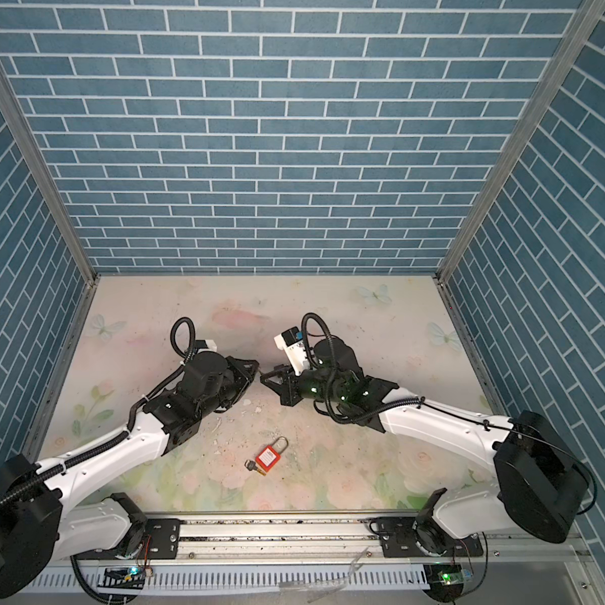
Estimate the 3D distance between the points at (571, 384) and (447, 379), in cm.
27.1
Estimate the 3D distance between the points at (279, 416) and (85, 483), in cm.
53.8
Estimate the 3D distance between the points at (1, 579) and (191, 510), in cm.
43.9
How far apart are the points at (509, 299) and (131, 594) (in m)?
1.09
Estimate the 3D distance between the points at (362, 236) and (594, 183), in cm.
54.3
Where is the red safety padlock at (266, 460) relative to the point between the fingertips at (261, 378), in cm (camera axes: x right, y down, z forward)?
1.2, 18.9, 2.9
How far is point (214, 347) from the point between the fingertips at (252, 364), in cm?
9.8
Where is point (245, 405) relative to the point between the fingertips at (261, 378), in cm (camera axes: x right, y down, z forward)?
-3.8, 9.2, 13.2
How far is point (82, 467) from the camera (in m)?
0.47
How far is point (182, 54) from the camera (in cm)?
77.8
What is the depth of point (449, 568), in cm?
73.7
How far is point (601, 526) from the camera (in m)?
0.71
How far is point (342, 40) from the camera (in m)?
0.76
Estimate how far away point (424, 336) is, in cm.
109.7
